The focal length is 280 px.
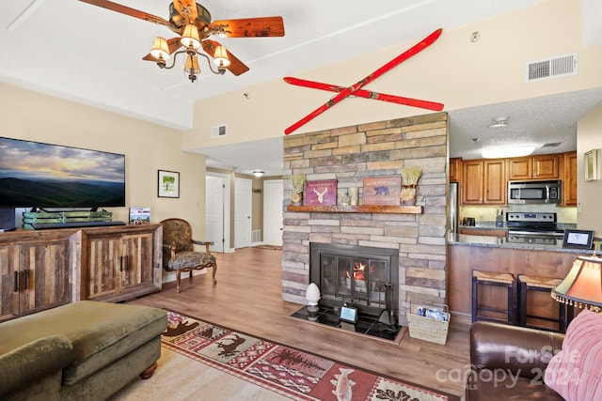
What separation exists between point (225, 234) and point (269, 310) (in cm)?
430

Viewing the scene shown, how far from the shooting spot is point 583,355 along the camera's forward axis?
1.11 meters

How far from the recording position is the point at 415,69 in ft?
9.34

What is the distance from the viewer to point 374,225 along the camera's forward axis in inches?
122

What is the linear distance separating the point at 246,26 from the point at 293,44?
3.46ft

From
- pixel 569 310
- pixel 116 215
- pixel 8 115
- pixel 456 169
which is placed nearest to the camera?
pixel 569 310

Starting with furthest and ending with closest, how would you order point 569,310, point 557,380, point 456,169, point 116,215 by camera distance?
point 456,169, point 116,215, point 569,310, point 557,380

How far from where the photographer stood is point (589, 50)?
2.23 m

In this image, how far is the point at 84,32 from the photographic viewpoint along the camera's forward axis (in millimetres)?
2885

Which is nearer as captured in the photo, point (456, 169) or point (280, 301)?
point (280, 301)

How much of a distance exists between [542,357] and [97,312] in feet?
8.68

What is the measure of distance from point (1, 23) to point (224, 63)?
2.41m

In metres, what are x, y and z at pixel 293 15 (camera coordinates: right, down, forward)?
(-0.06, -1.69, 2.54)

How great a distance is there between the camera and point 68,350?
52.1 inches

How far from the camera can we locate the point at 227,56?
2.31m

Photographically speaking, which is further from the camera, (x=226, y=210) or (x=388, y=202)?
(x=226, y=210)

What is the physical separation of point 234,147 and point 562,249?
13.8ft

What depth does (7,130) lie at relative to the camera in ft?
9.96

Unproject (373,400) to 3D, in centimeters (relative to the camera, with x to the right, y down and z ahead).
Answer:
(46, 128, 178)

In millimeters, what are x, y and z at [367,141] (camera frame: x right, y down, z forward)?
(745, -666, 3133)

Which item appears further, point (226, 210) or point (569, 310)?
point (226, 210)

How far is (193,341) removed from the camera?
100 inches

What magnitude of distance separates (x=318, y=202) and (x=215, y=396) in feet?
7.17
